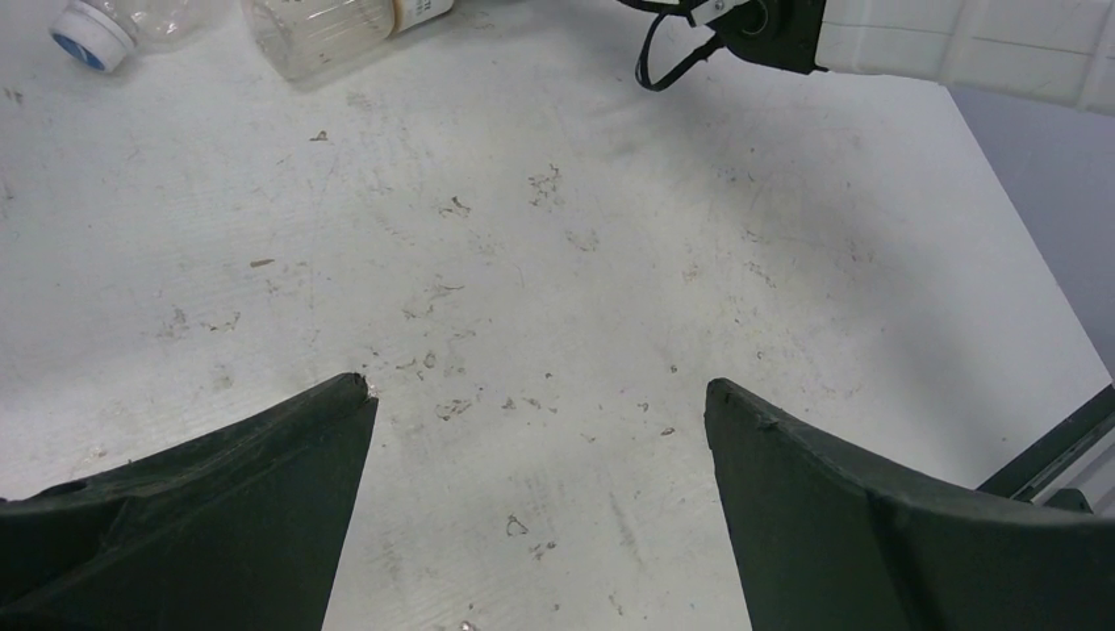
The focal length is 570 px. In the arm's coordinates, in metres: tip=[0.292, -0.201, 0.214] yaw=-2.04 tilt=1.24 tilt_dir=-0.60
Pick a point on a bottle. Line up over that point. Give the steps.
Bottle: at (103, 26)
Going straight down, the gripper lands at: (424, 457)
Gap right in the image ≈ -0.195 m
Gap up in the image ≈ 0.213 m
Image right, in the arm's axes = (cos(yaw), sin(yaw)) = (cos(-2.04), sin(-2.04)) = (-0.452, -0.892)
Image up, in the arm's axes = (-sin(yaw), cos(yaw)) = (0.892, -0.452)
Move = gap right × image right + gap up × image up = -0.195 × (-0.452, -0.892) + 0.213 × (0.892, -0.452) = (0.278, 0.078) m
New position = tip + move = (0.292, -0.201) + (0.278, 0.078) = (0.570, -0.123) m
Length of the move = √(0.278² + 0.078²) = 0.289 m
Lined up before the move (within 0.02 m)? 0.289 ≥ 0.02, so no
